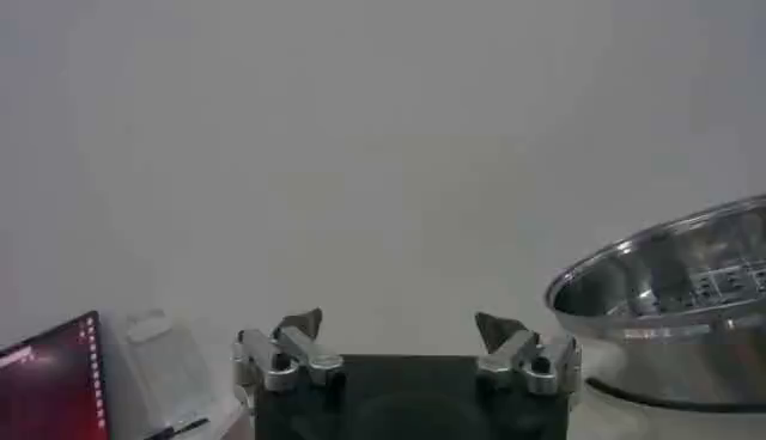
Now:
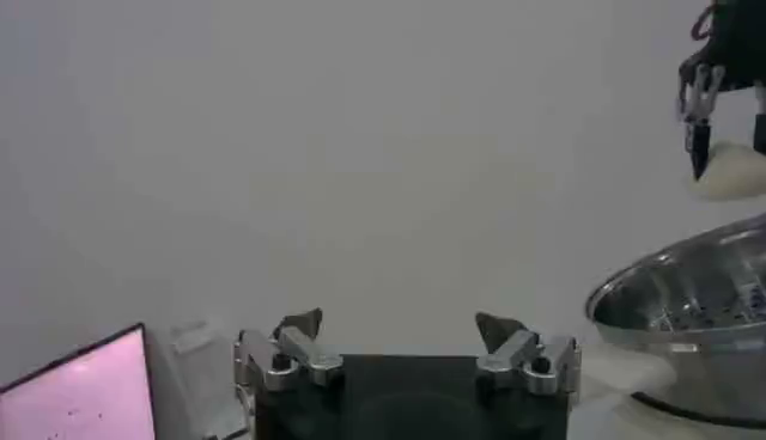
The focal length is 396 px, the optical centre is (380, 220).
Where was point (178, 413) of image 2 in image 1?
[134, 403]
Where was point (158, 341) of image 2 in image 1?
[112, 329]
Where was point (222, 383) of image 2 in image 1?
[180, 372]
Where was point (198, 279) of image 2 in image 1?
[155, 264]
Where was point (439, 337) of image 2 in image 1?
[405, 325]
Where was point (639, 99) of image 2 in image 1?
[606, 91]
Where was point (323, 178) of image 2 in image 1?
[289, 162]
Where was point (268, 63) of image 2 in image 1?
[231, 39]
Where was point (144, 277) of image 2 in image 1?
[96, 263]
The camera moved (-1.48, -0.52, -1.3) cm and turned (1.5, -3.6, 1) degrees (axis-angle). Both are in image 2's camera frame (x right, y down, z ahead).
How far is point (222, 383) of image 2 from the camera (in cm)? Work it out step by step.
In image 1: (180, 372)
Lens distortion: small
Corrected for the turn = (180, 372) rotated by (-1.5, 3.6, -1) degrees = (211, 383)
Disparity in x = 211 − 222 = -11 px
Pixels from centre = 211 − 380 = -169 px
Depth = (focal length × move right − pixels from centre × move ahead) ÷ disparity = (396 × (-1.48) − (-169) × (-1.3)) ÷ (-11) = (-586.08 − 219.7) ÷ (-11) = -805.78 ÷ (-11) = 73.3 cm
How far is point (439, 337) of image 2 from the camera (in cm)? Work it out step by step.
In image 1: (405, 325)
Lens distortion: small
Corrected for the turn = (405, 325) rotated by (-1.5, 3.6, -1) degrees = (432, 336)
Disparity in x = 432 − 439 = -7 px, too small to triangulate
Depth ≈ 68.7 cm
